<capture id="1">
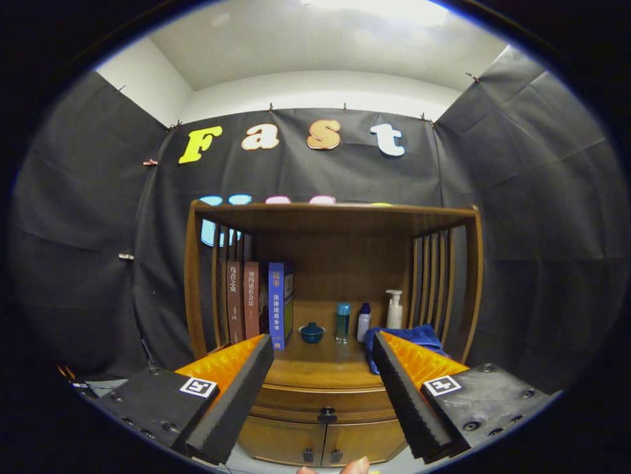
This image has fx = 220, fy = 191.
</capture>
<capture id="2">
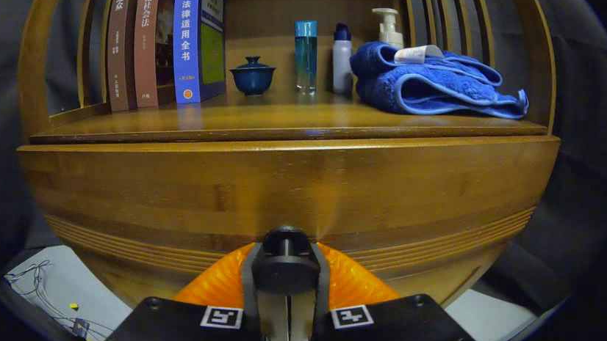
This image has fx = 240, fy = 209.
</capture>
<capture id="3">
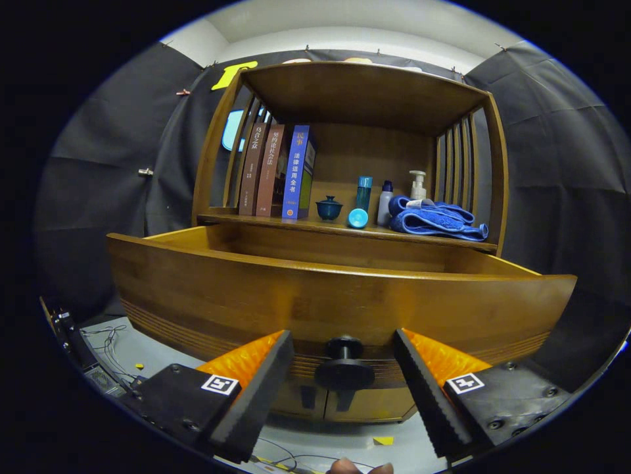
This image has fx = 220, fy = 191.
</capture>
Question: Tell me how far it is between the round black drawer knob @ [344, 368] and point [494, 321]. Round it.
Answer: 14 centimeters.

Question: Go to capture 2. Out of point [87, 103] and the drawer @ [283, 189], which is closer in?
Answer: The drawer @ [283, 189].

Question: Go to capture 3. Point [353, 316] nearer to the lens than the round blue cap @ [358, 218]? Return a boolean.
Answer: True

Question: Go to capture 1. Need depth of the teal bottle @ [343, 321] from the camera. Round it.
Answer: 55 centimeters.

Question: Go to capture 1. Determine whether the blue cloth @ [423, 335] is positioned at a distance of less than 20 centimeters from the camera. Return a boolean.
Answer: False

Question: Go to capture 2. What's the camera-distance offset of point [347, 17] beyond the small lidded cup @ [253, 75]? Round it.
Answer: 5 centimeters.

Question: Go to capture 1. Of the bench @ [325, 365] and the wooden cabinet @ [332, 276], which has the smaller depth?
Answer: The bench.

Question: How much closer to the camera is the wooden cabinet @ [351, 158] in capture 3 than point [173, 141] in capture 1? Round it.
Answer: 52 centimeters.

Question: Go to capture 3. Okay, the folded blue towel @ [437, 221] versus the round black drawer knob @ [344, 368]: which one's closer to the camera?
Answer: The round black drawer knob.

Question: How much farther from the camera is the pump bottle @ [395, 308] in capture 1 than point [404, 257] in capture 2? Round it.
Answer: 39 centimeters.

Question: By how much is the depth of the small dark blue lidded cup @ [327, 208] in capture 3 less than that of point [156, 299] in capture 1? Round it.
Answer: 42 centimeters.

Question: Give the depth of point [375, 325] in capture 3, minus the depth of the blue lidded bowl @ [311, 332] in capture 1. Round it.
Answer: -41 centimeters.

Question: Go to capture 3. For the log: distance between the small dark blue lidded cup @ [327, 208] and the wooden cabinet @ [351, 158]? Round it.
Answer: 23 centimeters.

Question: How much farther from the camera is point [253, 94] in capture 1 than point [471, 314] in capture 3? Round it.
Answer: 116 centimeters.

